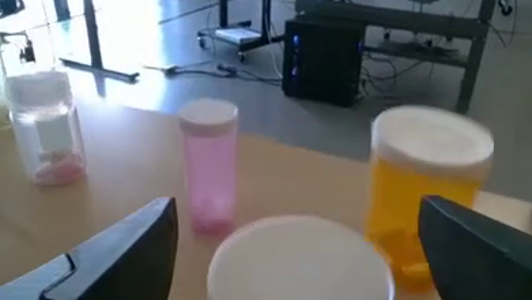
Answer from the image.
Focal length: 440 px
A hand sweeping in sideways from the right side of the frame would come level with which one first, the pink bottle at column 207, row 116 or the white cap at column 298, row 281?
the white cap

Suppose the image were accidentally flipped horizontally. Would the pink bottle at column 207, row 116 then show up to the right or left of the white cap at column 298, row 281?
right

